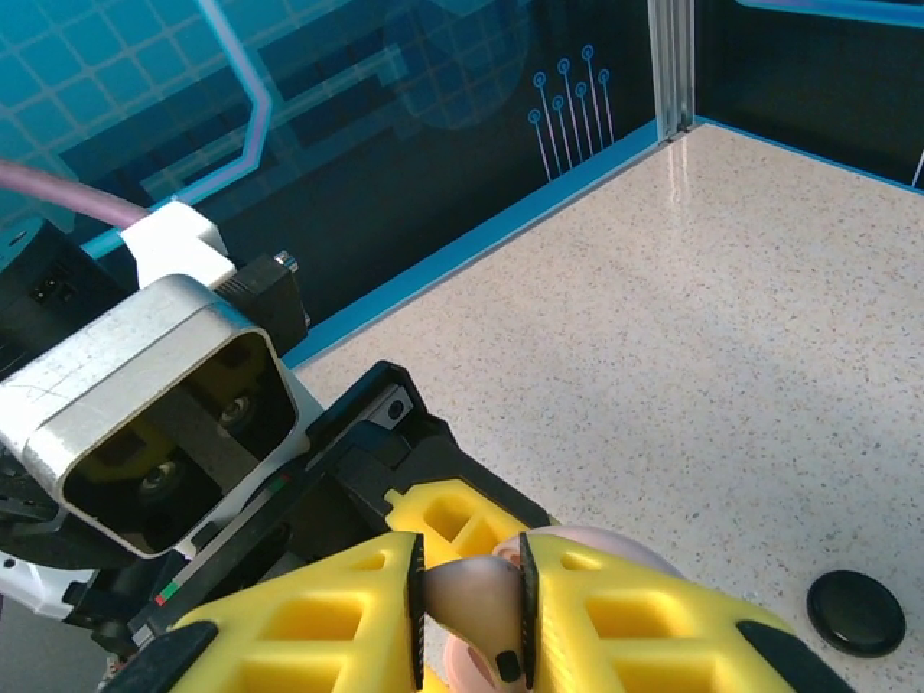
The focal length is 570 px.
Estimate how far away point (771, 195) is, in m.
0.62
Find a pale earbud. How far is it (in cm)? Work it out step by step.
Location: (472, 598)
Endpoints: (442, 625), (520, 622)
Span in pixels = sqrt((520 - 442)^2 + (625 - 622)^2) = 78 px
Physical span: about 1.1 cm
Depth = focal length * physical span / span in pixels = 570 * 1.1 / 78 = 8.0 cm
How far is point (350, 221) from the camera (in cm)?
67.8
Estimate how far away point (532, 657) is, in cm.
8.0
